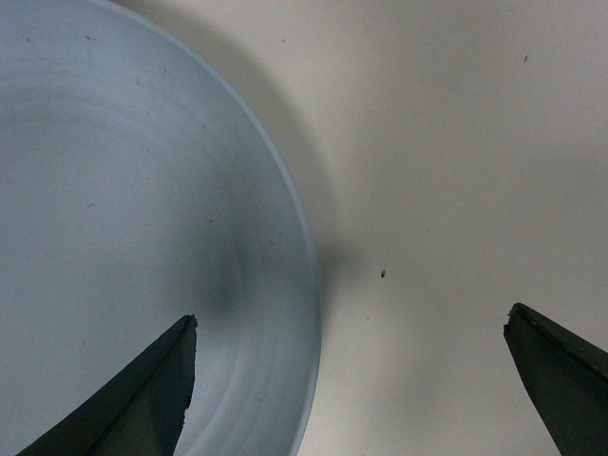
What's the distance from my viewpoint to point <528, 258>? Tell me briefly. 5.5 inches.
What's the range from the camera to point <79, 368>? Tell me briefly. About 5.4 inches.
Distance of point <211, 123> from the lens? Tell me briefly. The depth is 5.2 inches.
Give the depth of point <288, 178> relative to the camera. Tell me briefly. 4.9 inches.
